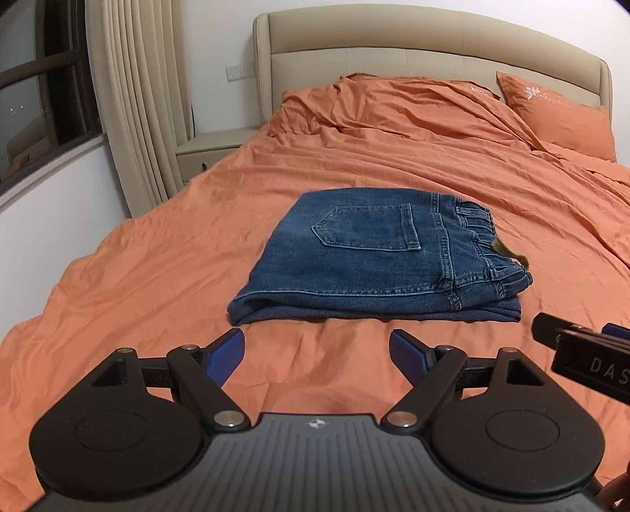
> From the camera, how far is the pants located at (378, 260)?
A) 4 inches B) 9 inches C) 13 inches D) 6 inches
C
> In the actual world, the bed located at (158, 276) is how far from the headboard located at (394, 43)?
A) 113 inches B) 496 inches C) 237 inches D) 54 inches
D
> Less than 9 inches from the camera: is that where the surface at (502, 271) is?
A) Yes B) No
B
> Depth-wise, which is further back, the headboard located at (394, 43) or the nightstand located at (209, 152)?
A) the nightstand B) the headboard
A
